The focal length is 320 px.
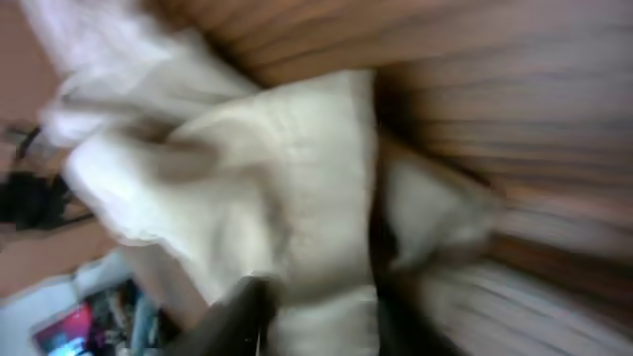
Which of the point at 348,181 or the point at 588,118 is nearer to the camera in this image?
the point at 588,118

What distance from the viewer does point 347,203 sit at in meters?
0.088

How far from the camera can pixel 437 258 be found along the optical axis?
0.315ft

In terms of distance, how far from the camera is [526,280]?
0.274 feet

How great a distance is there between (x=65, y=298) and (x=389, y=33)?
9.508 feet

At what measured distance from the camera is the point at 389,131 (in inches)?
3.91

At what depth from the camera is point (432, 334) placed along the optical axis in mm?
60

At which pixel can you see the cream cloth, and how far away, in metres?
[277,178], 0.100 metres

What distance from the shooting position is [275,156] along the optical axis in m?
0.101

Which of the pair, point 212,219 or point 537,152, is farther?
point 212,219

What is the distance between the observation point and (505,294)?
89 millimetres

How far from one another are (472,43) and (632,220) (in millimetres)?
49

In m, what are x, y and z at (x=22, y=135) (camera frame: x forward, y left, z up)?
(0.368, 0.338, 0.047)

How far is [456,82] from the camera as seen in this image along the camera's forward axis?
8.0cm

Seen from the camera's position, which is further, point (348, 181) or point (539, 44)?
point (348, 181)

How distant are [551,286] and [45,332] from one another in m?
2.881

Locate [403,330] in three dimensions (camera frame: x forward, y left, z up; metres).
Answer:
(0.063, -0.018, -0.030)

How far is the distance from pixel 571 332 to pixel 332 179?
2.81 inches
